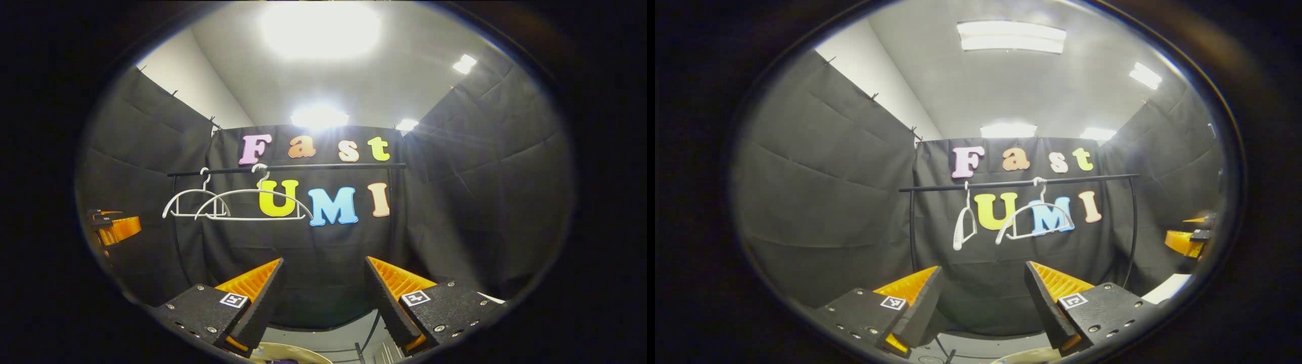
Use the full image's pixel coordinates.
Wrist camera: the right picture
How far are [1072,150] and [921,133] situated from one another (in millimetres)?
1610

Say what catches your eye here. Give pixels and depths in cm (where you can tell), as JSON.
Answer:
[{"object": "black rail", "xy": [1019, 183], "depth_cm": 52.5}, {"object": "laundry hamper", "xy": [1024, 357]}]

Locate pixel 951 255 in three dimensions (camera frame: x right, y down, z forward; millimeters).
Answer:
(-192, 594, 1059)

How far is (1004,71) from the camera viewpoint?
1.71 m

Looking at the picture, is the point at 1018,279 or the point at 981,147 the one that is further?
the point at 981,147

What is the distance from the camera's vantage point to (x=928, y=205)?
1.21 meters

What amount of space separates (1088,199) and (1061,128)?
2.47 metres

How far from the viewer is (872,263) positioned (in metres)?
0.71

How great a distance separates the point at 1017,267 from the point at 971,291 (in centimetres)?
38.7

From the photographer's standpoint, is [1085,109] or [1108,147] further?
[1085,109]

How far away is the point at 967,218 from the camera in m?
1.17

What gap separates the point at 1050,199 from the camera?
1.12 metres

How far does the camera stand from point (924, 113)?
2285mm

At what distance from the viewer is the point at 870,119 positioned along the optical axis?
2.898 ft

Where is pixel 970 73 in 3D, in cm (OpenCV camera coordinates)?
(-10.1, -178.1, 178.6)

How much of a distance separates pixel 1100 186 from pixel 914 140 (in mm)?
1841

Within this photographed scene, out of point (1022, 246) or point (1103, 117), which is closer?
point (1022, 246)

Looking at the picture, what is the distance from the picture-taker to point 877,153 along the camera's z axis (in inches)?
37.86
